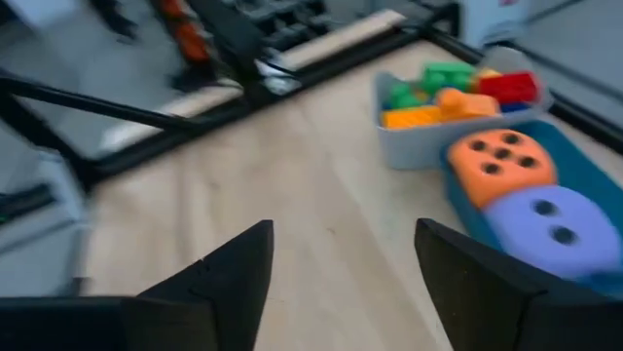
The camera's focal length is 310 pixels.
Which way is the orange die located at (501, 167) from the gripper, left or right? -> right
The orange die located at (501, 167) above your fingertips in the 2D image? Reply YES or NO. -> YES
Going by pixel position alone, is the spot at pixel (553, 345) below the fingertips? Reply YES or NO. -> YES
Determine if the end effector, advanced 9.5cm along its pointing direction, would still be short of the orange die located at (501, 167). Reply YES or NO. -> YES
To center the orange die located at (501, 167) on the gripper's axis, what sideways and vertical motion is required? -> right 17.3cm, down 4.1cm
